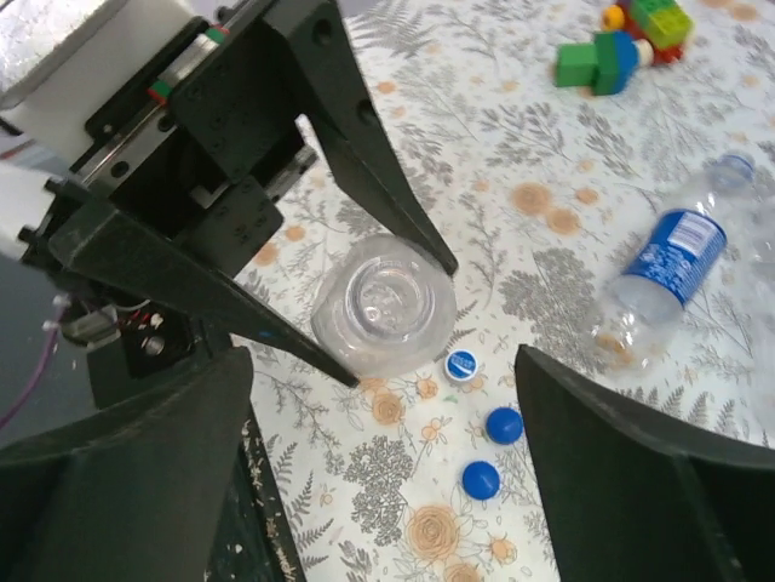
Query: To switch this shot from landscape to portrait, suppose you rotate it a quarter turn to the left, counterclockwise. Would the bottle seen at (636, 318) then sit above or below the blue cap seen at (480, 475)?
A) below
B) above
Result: B
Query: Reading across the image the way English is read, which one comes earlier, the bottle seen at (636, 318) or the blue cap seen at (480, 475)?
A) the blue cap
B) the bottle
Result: A
